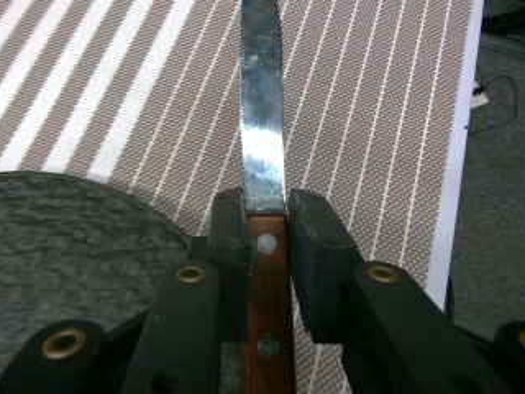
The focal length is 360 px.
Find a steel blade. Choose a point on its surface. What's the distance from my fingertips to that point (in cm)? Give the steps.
Where the fingertips would meet: pixel (265, 217), depth ≈ 11.2 cm
Steel blade: pixel (260, 33), depth ≈ 10.8 cm
Ahead = object depth - fingertip depth = 10.8 - 11.2 = -0.4 cm
Right of the fingertips ≈ -0.2 cm
Down from the fingertips ≈ -5.6 cm
Distance = √(ahead² + right² + down²) = √((-0.4)² + (-0.2)² + (-5.6)²) = 5.6 cm
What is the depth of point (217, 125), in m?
0.179
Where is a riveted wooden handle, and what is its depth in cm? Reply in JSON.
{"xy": [268, 365], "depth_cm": 8.3}
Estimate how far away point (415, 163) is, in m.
0.174
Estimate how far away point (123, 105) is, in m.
0.183
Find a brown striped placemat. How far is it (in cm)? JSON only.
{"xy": [82, 87], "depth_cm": 18.7}
